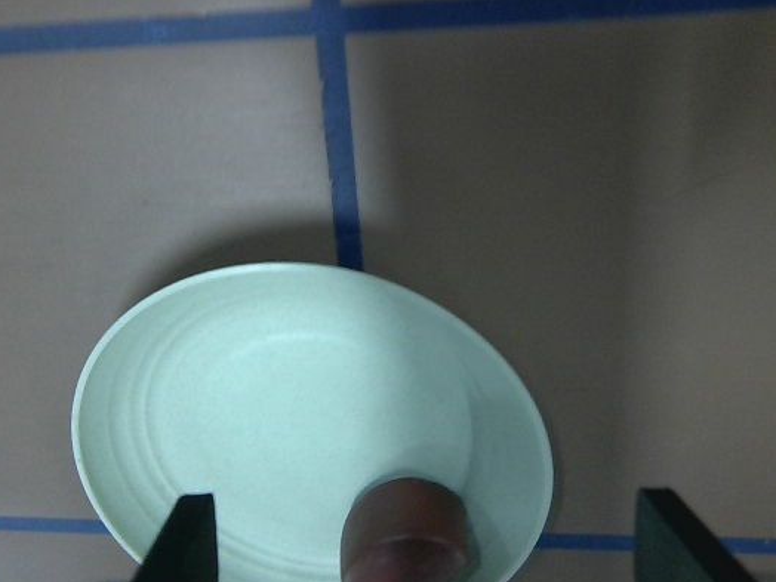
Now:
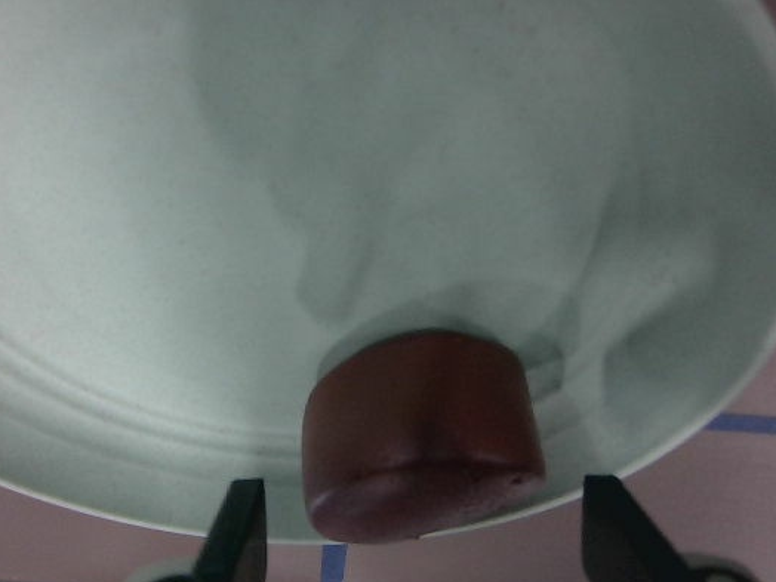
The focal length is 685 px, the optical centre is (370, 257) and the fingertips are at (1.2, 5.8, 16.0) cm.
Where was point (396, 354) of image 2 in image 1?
[390, 486]
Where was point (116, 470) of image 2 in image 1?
out of view
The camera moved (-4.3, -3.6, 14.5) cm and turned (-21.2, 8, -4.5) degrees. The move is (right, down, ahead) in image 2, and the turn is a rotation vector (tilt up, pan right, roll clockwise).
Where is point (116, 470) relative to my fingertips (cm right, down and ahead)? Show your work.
In image 1: out of view, so can't triangulate
Depth: about 19.5 cm
Right of the camera = (x - centre x) * depth / focal length = (116 - 370) * 19.5 / 685 = -7.2 cm
Down from the camera = (y - centre y) * depth / focal length = (470 - 257) * 19.5 / 685 = 6.1 cm
Offset = (right, down, depth) - fingertips = (-7.2, 6.1, 19.5) - (1.2, 5.8, 16.0) = (-8.4, 0.3, 3.5) cm
Between the fingers? no
